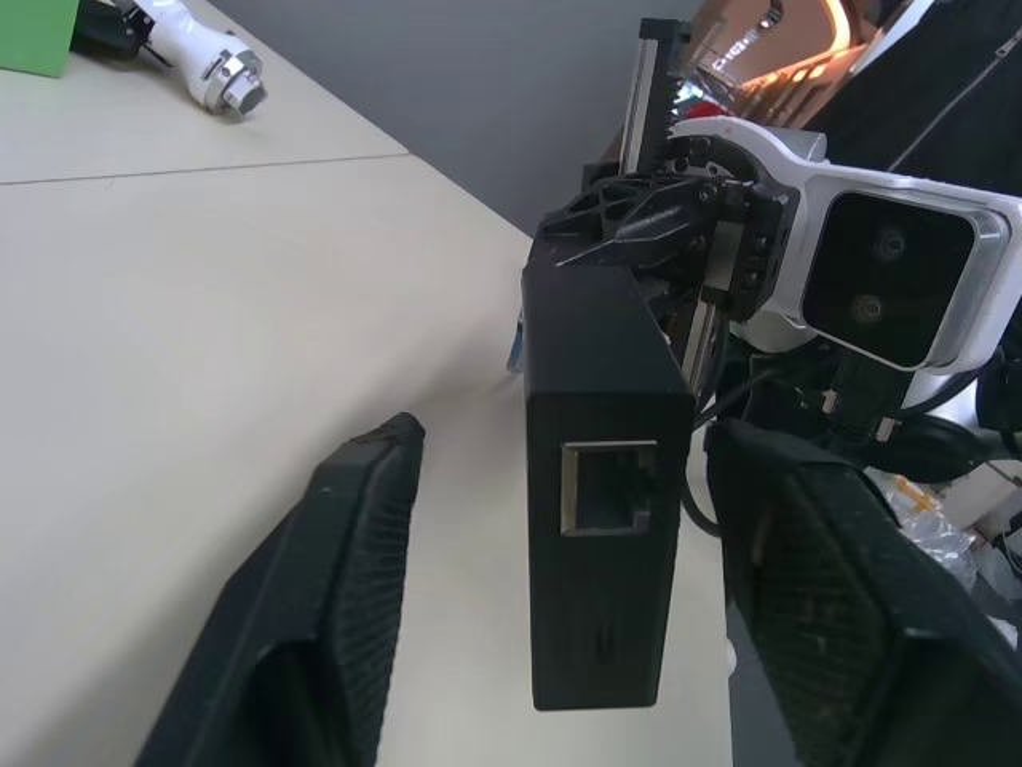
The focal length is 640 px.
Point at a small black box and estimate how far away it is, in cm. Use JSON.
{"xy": [609, 400], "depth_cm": 8.1}
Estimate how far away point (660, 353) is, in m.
0.090
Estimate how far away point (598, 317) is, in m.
0.100
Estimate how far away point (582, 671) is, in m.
0.099
